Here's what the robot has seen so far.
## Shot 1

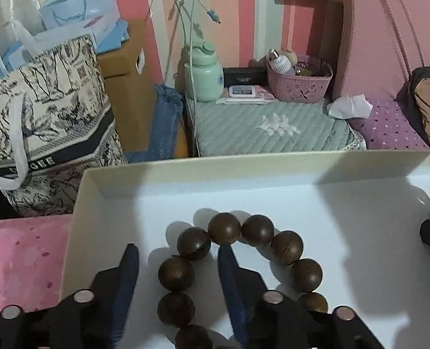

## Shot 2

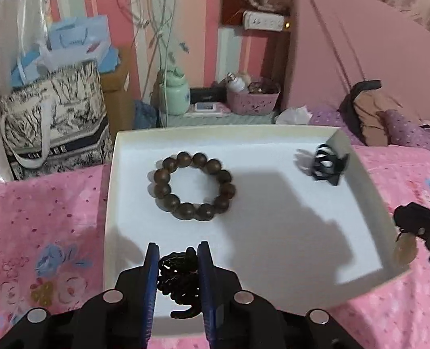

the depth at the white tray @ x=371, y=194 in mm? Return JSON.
{"result_mm": 291}
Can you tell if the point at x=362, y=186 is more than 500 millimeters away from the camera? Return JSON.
{"result": false}
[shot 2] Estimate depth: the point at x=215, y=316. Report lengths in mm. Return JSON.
{"result_mm": 69}
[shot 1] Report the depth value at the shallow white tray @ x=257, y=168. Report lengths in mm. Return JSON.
{"result_mm": 149}
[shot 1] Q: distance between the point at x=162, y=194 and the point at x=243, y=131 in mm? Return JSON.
{"result_mm": 509}
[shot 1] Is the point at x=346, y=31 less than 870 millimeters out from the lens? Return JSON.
{"result": true}
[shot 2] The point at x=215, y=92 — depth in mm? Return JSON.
{"result_mm": 940}
